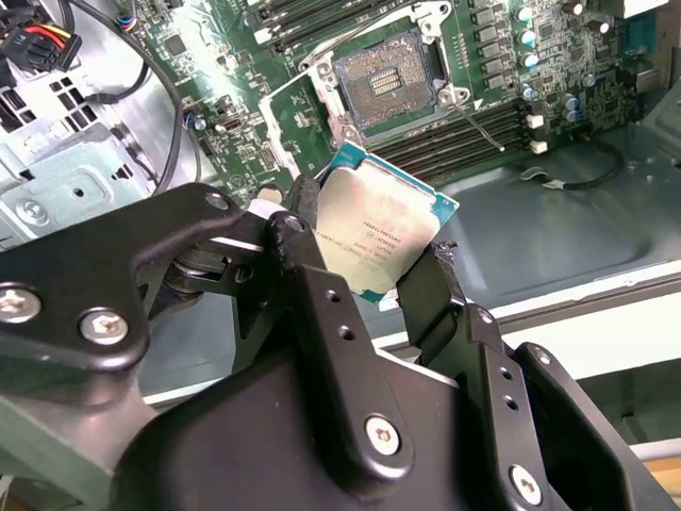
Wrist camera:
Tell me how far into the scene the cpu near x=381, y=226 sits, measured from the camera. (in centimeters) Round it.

about 15 centimeters

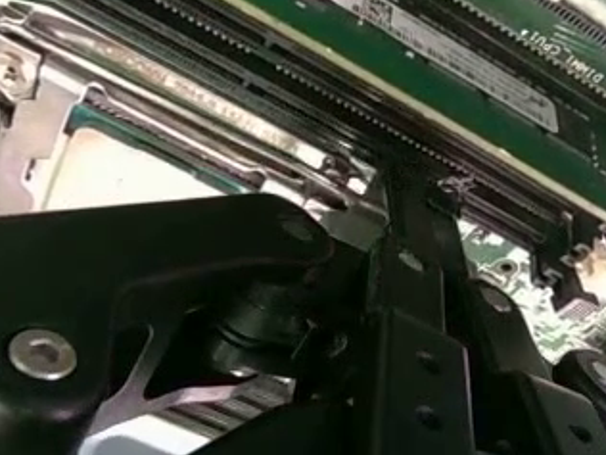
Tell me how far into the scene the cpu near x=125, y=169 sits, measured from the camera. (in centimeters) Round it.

about 16 centimeters

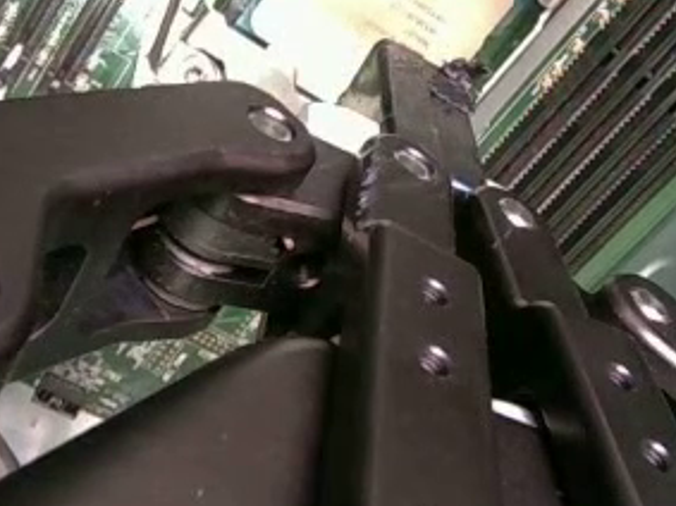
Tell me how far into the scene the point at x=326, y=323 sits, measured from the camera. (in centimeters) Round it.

about 10 centimeters

